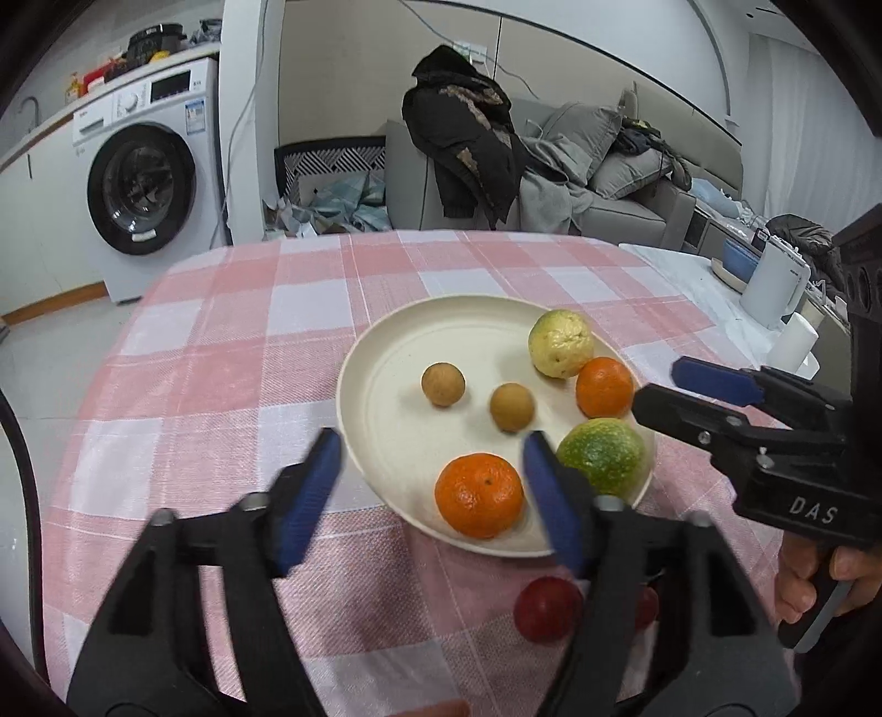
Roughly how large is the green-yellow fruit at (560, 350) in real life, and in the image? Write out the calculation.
True span ≈ 4.6 cm
Edges: (560, 309), (560, 378)
Span in pixels = 378 - 309 = 69 px
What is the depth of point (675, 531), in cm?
5.9
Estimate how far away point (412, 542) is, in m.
0.145
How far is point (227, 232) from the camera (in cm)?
98.6
